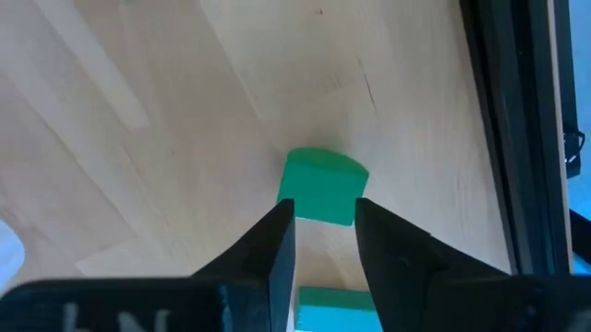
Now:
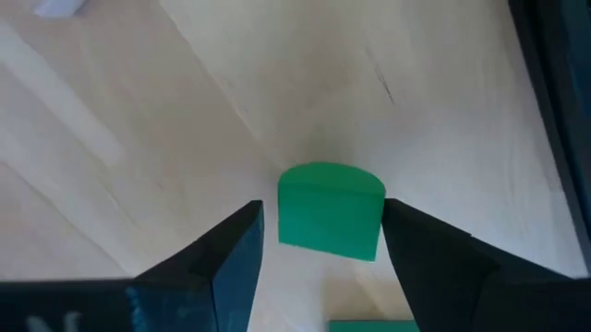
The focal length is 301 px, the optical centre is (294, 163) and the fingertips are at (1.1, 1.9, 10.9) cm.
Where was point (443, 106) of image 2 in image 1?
[412, 112]
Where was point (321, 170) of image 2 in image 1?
[317, 154]
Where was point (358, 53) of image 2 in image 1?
[351, 63]
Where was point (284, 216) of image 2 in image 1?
[286, 190]
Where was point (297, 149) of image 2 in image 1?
[295, 136]
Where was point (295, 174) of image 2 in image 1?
[296, 156]
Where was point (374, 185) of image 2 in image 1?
[358, 170]
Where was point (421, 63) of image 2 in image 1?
[399, 76]
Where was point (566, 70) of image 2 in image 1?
[501, 99]
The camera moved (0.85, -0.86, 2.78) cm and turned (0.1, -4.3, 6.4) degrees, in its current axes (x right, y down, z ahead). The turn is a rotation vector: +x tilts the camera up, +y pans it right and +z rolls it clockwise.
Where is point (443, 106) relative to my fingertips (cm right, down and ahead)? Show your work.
Same point in image 1: (412, 112)
Lens distortion: small
Corrected for the turn = (412, 112) rotated by (-0.1, 4.3, -6.4) degrees = (432, 96)
Disparity in x = 432 − 443 = -11 px
Pixels from centre = 432 − 294 = 138 px
Depth = (focal length × move right − pixels from centre × move ahead) / disparity = (301 × 0.85 − 138 × 2.78) / (-11) = (255.85 − 383.64) / (-11) = -127.79 / (-11) = 11.6 cm
Right of the camera = (x − centre x) × depth / focal length = (443 − 294) × 11.6 / 301 = 5.7 cm
Down from the camera = (y − centre y) × depth / focal length = (106 − 163) × 11.6 / 301 = -2.2 cm
Offset = (right, down, depth) − fingertips = (5.7, -2.2, 11.6) − (1.1, 1.9, 10.9) = (4.6, -4.1, 0.7) cm
Between the fingers? no
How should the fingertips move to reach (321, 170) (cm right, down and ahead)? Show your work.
Same point in image 1: (317, 154)
Lens distortion: small
Corrected for the turn = (317, 154) rotated by (-0.1, 4.3, -6.4) degrees = (339, 151)
Disparity in y = 151 − 170 = -19 px
Pixels from centre = 151 − 163 = -12 px
Depth = (focal length × move down − pixels from centre × move ahead) / disparity = (301 × (-0.86) − (-12) × 2.78) / (-19) = (-258.86 − (-33.36)) / (-19) = -225.5 / (-19) = 11.9 cm
Right of the camera = (x − centre x) × depth / focal length = (321 − 294) × 11.9 / 301 = 1.1 cm
Down from the camera = (y − centre y) × depth / focal length = (170 − 163) × 11.9 / 301 = 0.3 cm
Offset = (right, down, depth) − fingertips = (1.1, 0.3, 11.9) − (1.1, 1.9, 10.9) = (0.0, -1.6, 1.0) cm
Between the fingers? maybe
